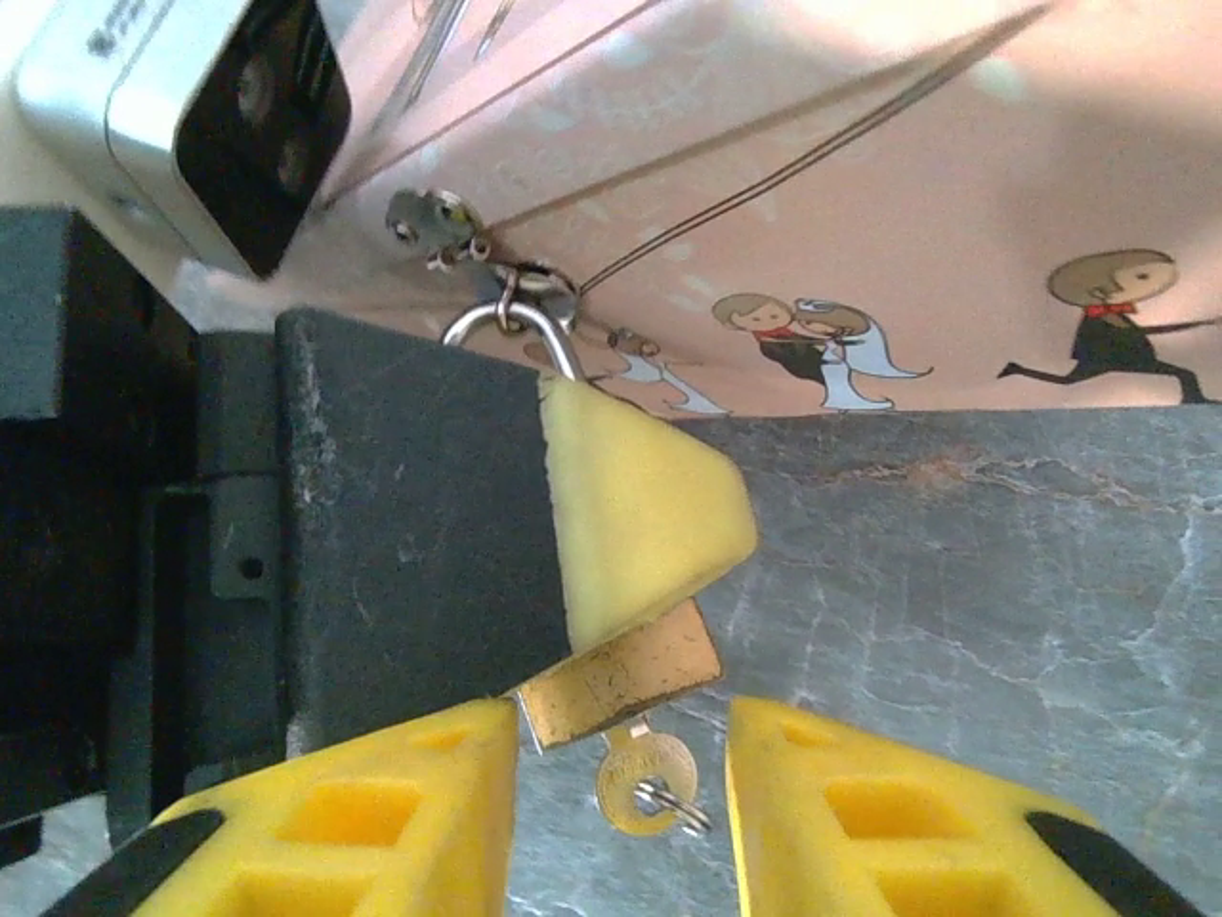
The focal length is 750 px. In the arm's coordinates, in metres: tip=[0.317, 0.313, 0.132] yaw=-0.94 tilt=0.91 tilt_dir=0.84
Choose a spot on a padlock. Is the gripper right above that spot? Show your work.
Padlock: at (621, 677)
Spot straight below the gripper: (645, 739)
Gap right in the picture ≈ -0.003 m
Gap up in the picture ≈ 0.008 m
Picture right, in the arm's axes = (cos(yaw), sin(yaw)) = (cos(-0.94), sin(-0.94)) = (0.590, -0.808)
Picture up, in the arm's axes = (-sin(yaw), cos(yaw)) = (0.808, 0.590)
Move = gap right × picture right + gap up × picture up = -0.003 × (0.590, -0.808) + 0.008 × (0.808, 0.590) = (0.005, 0.007) m
Target = tip + move = (0.317, 0.313) + (0.005, 0.007) = (0.322, 0.320) m
Distance to move = √(0.005² + 0.007²) = 0.009 m
Lined up (within 0.02 m)? 0.009 < 0.02, so yes
